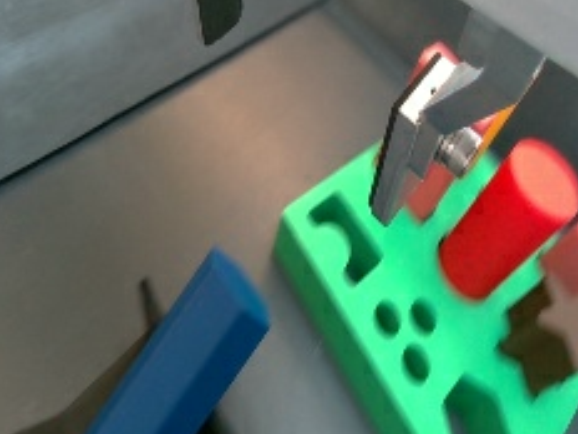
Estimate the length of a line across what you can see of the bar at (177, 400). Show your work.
Real size ~ 4.6 cm
Endpoints: (132, 369), (203, 418)
Size in pixels = sqrt((203 - 132)**2 + (418 - 369)**2) = 86 px
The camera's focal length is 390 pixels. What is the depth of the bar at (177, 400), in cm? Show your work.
Depth = focal length * real size / size in pixels = 390 * 4.6 / 86 = 20.9 cm
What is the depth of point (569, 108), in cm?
41.7
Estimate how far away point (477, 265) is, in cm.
30.5
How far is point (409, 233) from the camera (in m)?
0.351
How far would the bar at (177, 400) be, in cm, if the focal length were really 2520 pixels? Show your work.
Depth = focal length * real size / size in pixels = 2520 * 4.6 / 86 = 134.8 cm
